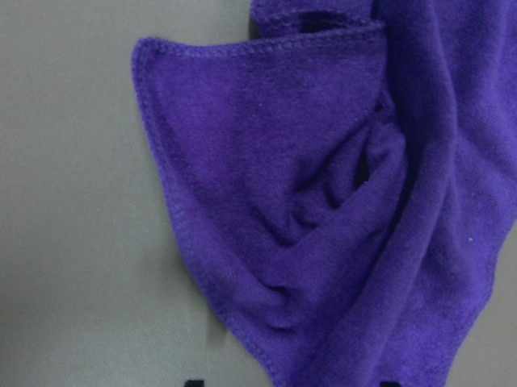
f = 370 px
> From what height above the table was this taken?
Approx. 17.1 centimetres
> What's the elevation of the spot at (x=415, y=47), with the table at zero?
Approx. 3.1 centimetres
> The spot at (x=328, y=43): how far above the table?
Approx. 1.9 centimetres
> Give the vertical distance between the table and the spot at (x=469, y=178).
Approx. 0.0 centimetres
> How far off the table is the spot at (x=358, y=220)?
Approx. 2.7 centimetres
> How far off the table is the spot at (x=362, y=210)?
Approx. 2.7 centimetres
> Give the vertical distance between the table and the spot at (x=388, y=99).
Approx. 1.7 centimetres
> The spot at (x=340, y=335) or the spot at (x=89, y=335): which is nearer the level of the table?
The spot at (x=89, y=335)
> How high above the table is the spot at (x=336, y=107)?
Approx. 1.9 centimetres
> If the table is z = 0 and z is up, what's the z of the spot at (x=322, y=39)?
Approx. 1.9 centimetres
